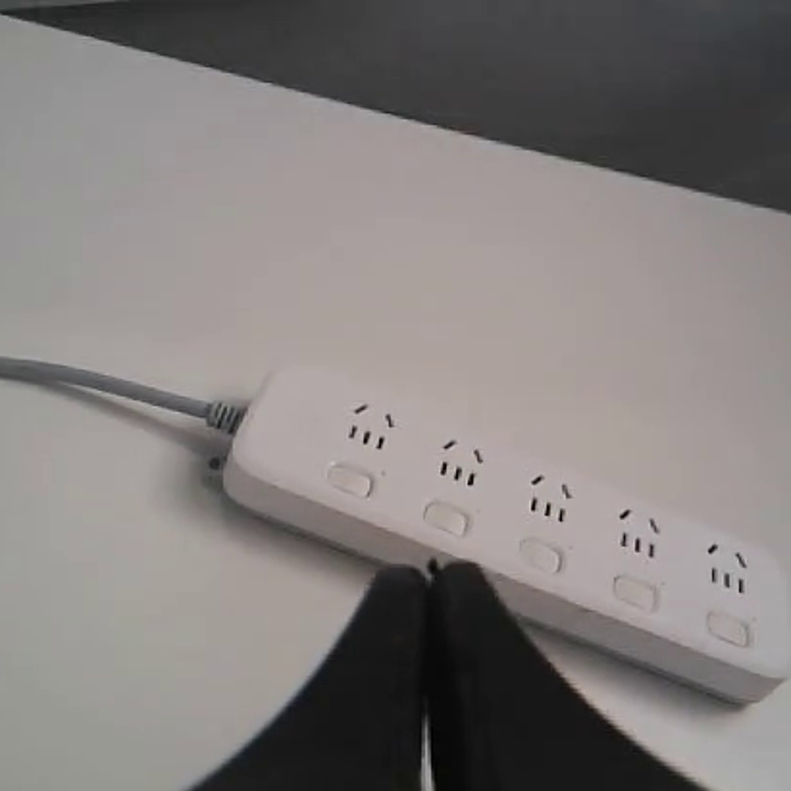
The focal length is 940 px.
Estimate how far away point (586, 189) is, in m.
0.618
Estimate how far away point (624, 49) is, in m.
0.696
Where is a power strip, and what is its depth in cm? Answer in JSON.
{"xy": [368, 472], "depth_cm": 37.6}
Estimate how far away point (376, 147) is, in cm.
57.3
